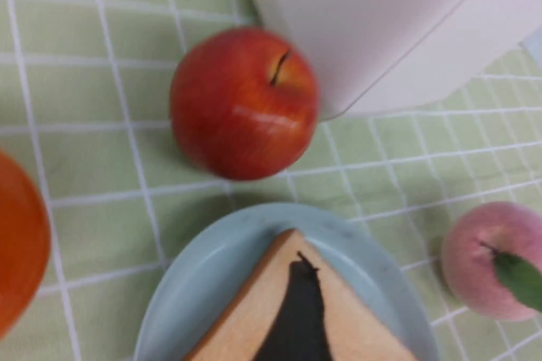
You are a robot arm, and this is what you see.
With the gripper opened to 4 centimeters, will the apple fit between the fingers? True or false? False.
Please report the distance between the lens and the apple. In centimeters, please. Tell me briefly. The apple lies at roughly 22.4 centimeters from the camera.
